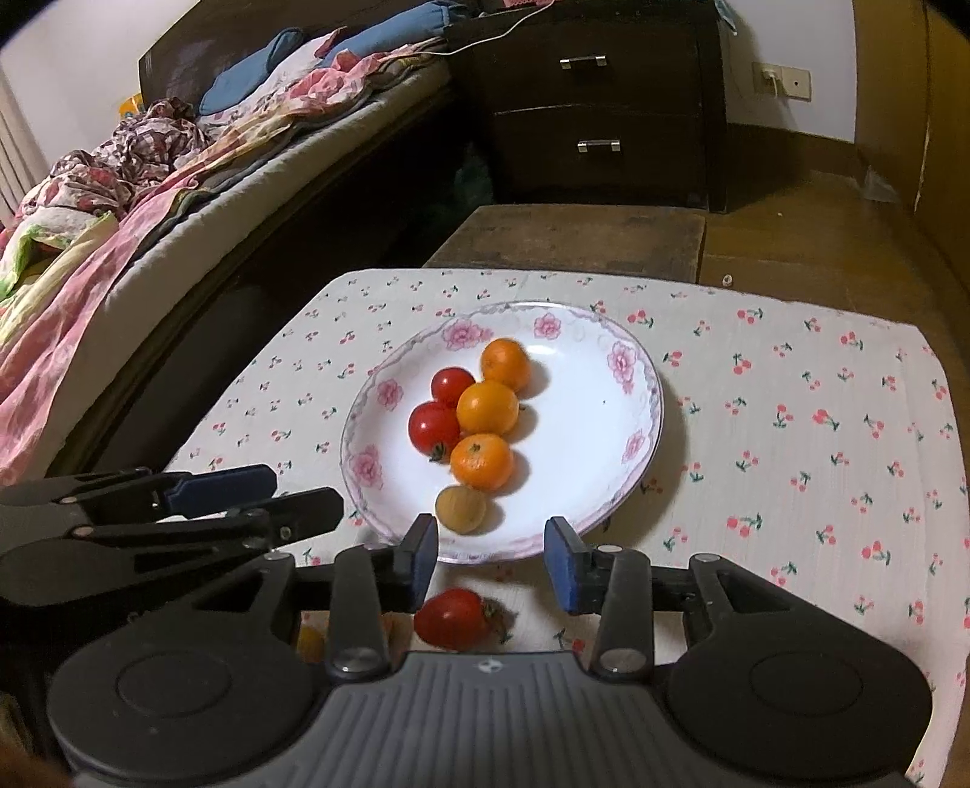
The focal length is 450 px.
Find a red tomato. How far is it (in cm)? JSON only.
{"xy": [432, 425], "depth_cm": 26.0}
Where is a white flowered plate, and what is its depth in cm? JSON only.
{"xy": [584, 439], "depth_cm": 25.7}
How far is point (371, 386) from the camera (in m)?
0.29
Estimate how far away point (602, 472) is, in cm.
23.5
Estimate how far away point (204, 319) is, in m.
0.41
